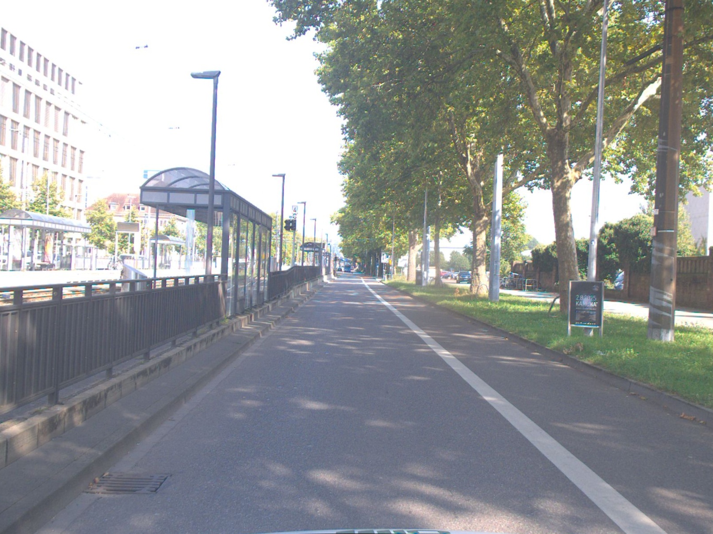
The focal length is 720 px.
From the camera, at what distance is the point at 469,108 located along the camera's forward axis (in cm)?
3334

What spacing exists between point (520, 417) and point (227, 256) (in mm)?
8492

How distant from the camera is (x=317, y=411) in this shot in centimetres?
768

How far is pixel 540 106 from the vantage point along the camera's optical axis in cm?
2696

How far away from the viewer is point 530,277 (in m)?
55.0

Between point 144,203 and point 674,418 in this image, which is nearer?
point 674,418

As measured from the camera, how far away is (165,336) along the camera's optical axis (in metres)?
9.55

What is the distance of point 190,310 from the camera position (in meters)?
11.1

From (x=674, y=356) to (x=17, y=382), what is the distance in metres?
10.0

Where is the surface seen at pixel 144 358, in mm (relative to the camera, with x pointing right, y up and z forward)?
(-2592, -1068, 8786)

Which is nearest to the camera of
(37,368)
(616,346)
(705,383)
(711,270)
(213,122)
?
(37,368)

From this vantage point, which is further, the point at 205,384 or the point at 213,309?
the point at 213,309

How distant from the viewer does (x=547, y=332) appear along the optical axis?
14.9 m

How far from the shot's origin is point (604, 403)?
821cm

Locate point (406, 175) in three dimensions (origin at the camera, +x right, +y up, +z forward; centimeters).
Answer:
(310, 540, 4468)

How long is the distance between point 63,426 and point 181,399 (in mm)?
2021

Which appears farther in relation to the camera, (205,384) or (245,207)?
(245,207)

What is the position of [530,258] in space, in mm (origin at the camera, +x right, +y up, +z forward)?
(15339, 680, 63521)

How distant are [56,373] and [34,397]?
1.54ft

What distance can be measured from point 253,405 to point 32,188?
68.3 meters

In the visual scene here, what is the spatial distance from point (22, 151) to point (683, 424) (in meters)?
82.2

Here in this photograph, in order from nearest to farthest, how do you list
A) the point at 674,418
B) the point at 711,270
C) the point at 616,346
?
the point at 674,418, the point at 616,346, the point at 711,270

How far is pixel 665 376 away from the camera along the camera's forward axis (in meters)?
9.28
